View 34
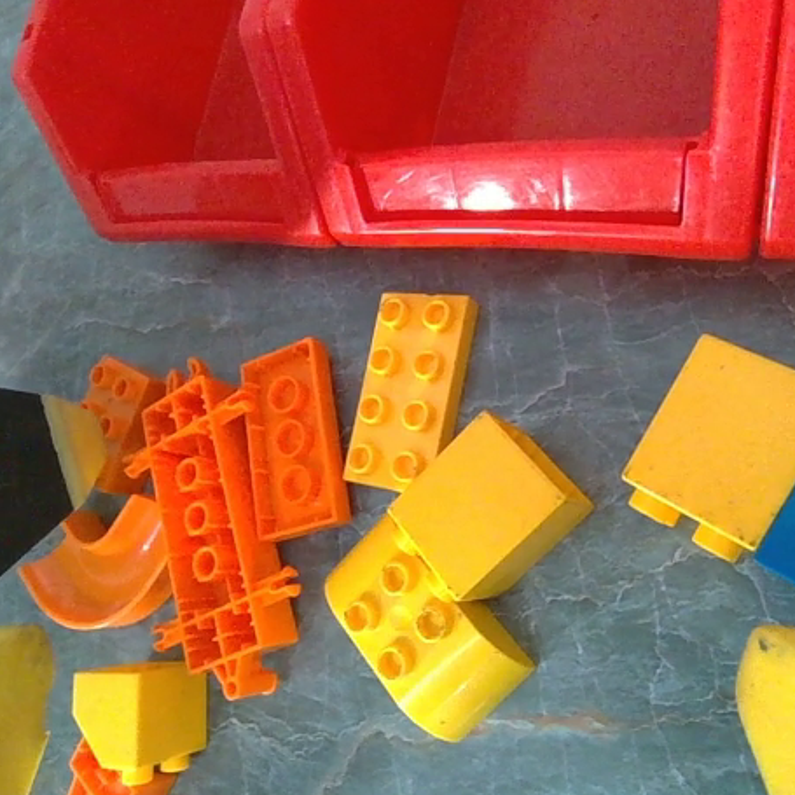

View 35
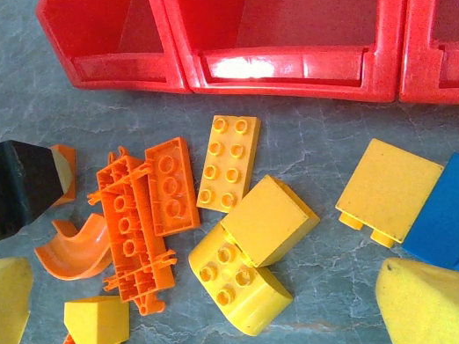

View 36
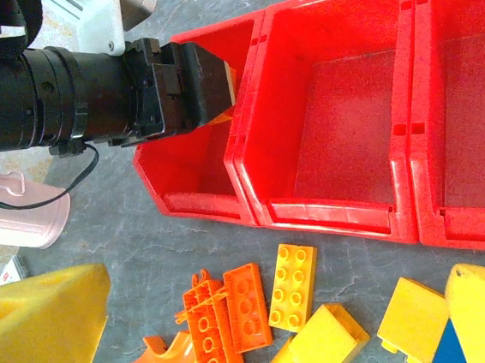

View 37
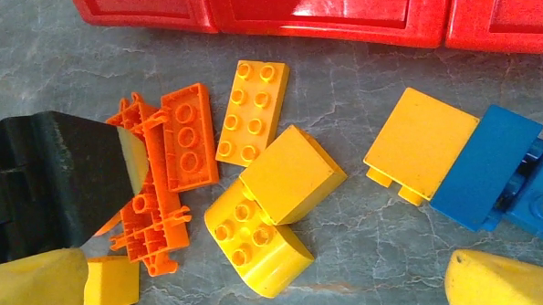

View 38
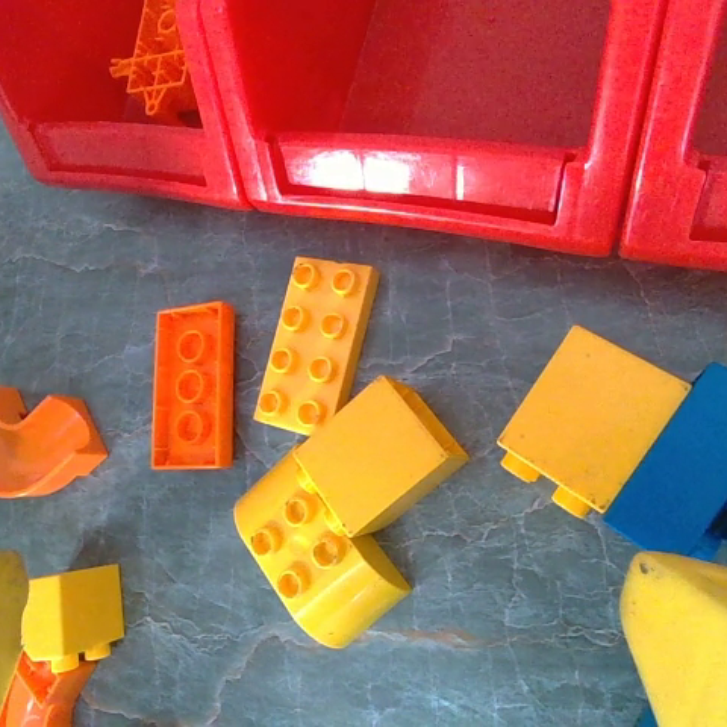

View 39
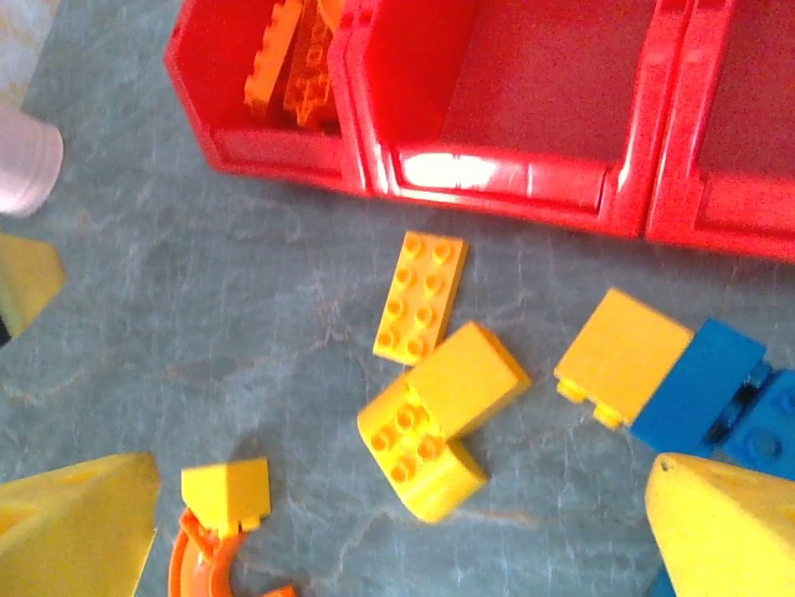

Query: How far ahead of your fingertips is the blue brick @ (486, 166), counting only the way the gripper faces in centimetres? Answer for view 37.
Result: Roughly 4.9 centimeters ahead of the tips.
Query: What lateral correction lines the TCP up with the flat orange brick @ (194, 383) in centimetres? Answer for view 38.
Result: 5.2 centimeters left, more or less.
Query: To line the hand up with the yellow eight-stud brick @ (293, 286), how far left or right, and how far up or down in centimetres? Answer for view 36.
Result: Jog 1.2 centimeters right and 13.6 centimeters down.
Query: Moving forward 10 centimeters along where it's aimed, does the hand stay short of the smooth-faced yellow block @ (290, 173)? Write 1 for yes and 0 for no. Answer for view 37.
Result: 0
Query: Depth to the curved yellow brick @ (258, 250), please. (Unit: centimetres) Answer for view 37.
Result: Looks like 18.2 centimeters.
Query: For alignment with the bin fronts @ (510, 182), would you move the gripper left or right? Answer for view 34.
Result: Right.
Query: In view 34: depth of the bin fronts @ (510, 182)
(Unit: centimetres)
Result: Maybe 17.8 centimeters.
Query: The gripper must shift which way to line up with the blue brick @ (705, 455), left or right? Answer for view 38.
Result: Going by the photo, right.
